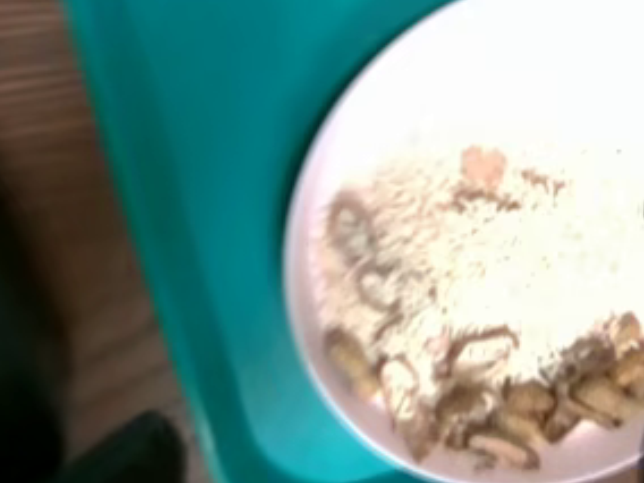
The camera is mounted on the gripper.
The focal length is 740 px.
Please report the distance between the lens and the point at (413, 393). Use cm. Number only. 26.5
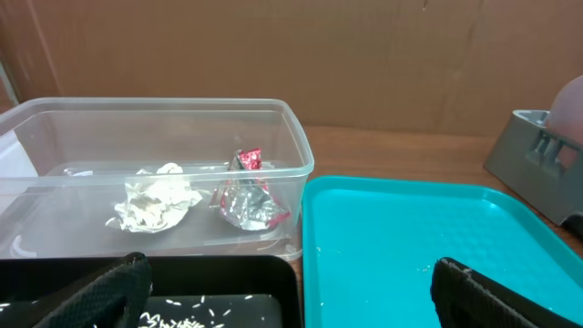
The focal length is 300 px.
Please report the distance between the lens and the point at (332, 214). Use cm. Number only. 37.7
